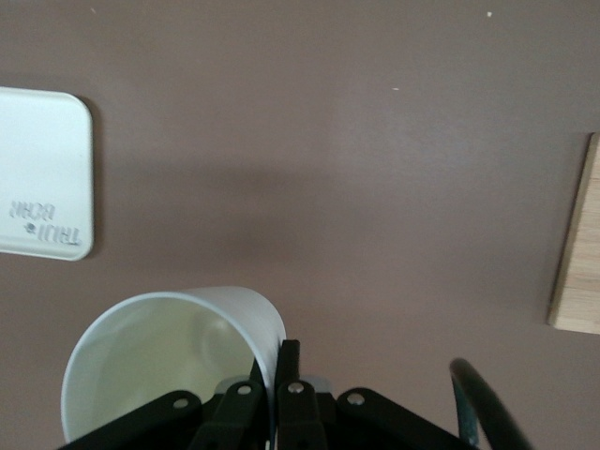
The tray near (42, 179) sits forty-nine centimetres from the camera.
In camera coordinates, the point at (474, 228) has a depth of forty-four centimetres.
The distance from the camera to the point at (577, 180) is forty-two centimetres.
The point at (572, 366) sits forty-six centimetres from the camera.
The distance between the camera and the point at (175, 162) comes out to forty-seven centimetres.
